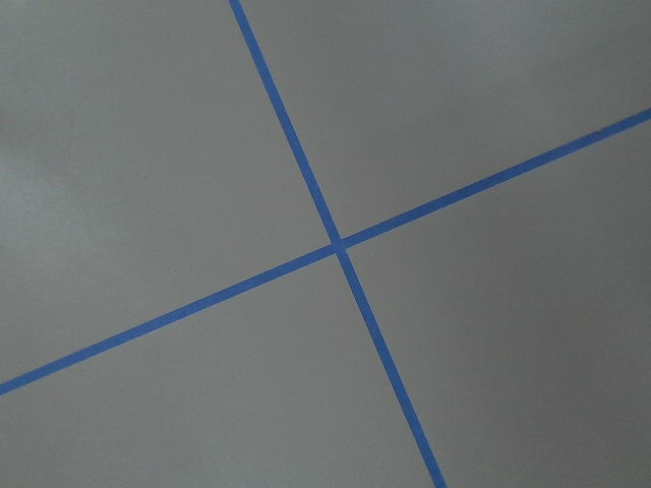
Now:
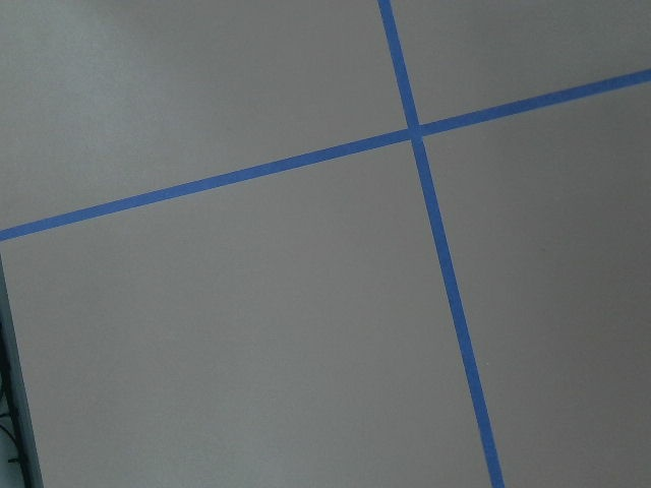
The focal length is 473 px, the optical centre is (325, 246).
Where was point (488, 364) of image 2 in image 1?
[441, 445]
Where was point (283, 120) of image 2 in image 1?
[218, 253]
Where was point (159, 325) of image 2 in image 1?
[132, 465]
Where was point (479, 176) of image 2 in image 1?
[401, 276]
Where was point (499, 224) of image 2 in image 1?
[427, 316]
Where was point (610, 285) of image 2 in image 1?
[532, 354]
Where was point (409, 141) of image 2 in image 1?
[334, 255]
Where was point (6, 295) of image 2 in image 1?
out of view
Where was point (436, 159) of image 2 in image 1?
[361, 267]
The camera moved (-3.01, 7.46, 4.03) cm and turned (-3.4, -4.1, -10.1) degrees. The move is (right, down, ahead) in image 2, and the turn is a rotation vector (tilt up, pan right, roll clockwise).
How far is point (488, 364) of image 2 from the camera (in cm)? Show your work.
Same point in image 1: (441, 445)
Lens distortion: small
Corrected for the turn = (441, 445) rotated by (3.4, 4.1, 10.1) degrees = (440, 436)
Disparity in y = 436 - 364 = 72 px
Pixels from centre = 436 - 246 = 190 px
Depth = (focal length × move down - pixels from centre × move ahead) / disparity = (473 × 7.46 - 190 × 4.03) / 72 = (3528.58 - 765.7) / 72 = 2762.88 / 72 = 38.4 cm
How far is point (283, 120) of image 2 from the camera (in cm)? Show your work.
Same point in image 1: (218, 253)
Lens distortion: small
Corrected for the turn = (218, 253) rotated by (3.4, 4.1, 10.1) degrees = (256, 209)
Disparity in y = 209 - 120 = 89 px
Pixels from centre = 209 - 246 = -37 px
Depth = (focal length × move down - pixels from centre × move ahead) / disparity = (473 × 7.46 - (-37) × 4.03) / 89 = (3528.58 - (-149.11)) / 89 = 3677.69 / 89 = 41.3 cm
